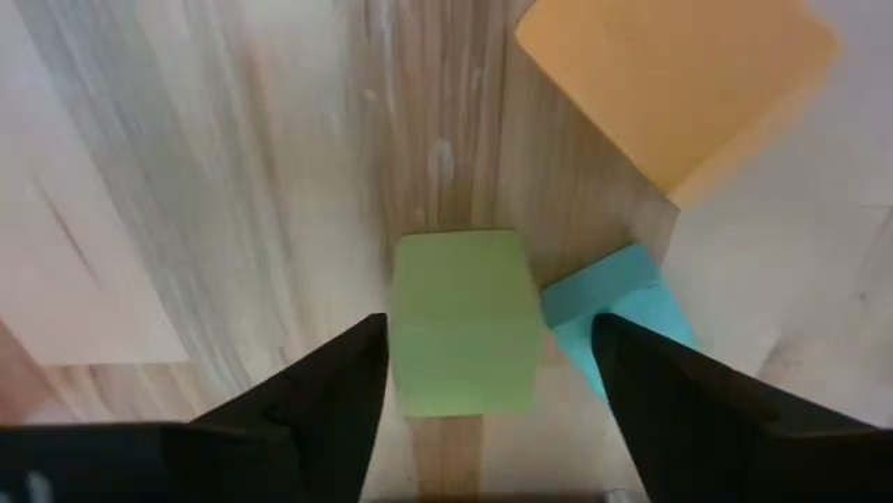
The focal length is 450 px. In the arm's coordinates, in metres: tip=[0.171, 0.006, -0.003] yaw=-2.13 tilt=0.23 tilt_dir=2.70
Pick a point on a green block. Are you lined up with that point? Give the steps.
Green block: pixel (463, 322)
Spot straight below the gripper: (492, 335)
Offset right in the picture ~ -0.008 m
Offset up in the picture ~ 0.024 m
Picture right, in the arm's axes = (cos(yaw), sin(yaw)) = (cos(-2.13), sin(-2.13)) = (-0.531, -0.848)
Picture up, in the arm's axes = (-sin(yaw), cos(yaw)) = (0.848, -0.531)
Move = offset right * picture right + offset up * picture up = -0.008 * (-0.531, -0.848) + 0.024 * (0.848, -0.531) = (0.025, -0.006) m
New position = tip + move = (0.171, 0.006) + (0.025, -0.006) = (0.196, 0.000) m
Distance to move = sqrt(0.025**2 + (-0.006)**2) = 0.026 m
Lined up (within 0.02 m)? 0.026 >= 0.02, so no
